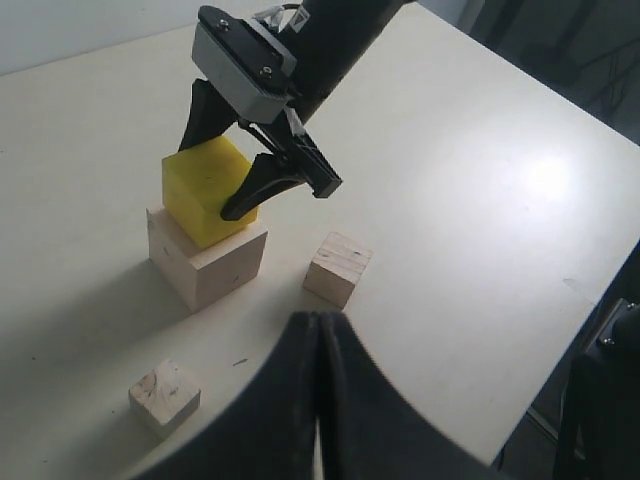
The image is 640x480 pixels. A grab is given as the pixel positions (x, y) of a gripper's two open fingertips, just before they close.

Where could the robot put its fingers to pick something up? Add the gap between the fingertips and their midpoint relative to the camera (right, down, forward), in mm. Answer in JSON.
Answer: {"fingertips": [[121, 412], [208, 408]], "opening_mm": 67, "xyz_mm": [-123, 156, 400]}

